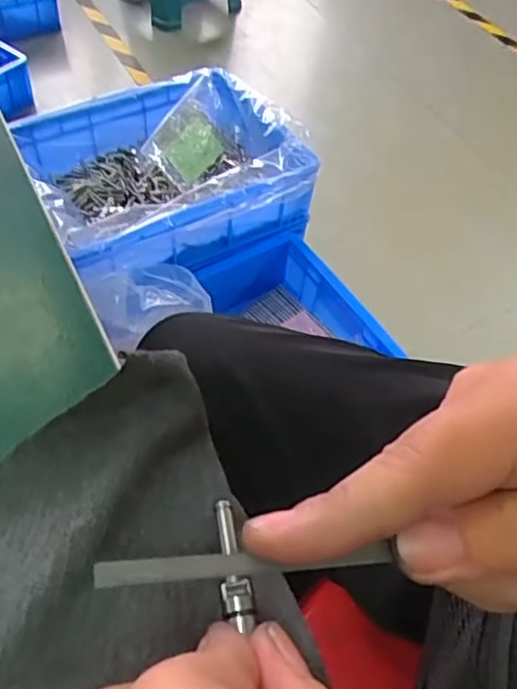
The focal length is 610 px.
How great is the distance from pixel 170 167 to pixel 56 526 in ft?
2.690

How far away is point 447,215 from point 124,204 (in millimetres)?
722

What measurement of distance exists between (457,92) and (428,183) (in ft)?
0.948

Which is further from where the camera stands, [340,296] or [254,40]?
[254,40]

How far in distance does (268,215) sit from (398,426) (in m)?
0.567

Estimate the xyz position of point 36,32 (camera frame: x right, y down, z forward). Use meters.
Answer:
(-0.485, -0.681, 1.336)

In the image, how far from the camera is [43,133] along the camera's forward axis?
2.841 feet

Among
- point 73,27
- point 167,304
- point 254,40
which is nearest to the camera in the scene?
point 167,304

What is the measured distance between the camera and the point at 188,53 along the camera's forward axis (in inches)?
57.10

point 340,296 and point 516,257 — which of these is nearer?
point 340,296

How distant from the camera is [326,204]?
47.97 inches

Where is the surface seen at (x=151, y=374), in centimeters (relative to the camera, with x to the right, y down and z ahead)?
(-2.7, 0.8, 15.5)

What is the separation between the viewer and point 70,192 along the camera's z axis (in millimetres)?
914

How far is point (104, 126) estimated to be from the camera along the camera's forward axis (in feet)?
2.975

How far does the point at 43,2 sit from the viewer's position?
4.232 feet

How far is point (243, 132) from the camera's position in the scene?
96.3 centimetres

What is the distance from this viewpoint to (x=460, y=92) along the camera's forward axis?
1498mm

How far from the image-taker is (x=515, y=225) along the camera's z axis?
128.9 centimetres

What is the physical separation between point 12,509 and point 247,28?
5.216 ft

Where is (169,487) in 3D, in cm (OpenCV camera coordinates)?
(-2.3, 3.7, 16.0)

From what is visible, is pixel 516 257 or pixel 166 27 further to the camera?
pixel 166 27

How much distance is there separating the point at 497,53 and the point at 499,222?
1.816 ft

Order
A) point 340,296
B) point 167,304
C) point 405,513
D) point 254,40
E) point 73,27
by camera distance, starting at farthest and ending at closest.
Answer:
1. point 254,40
2. point 73,27
3. point 340,296
4. point 167,304
5. point 405,513
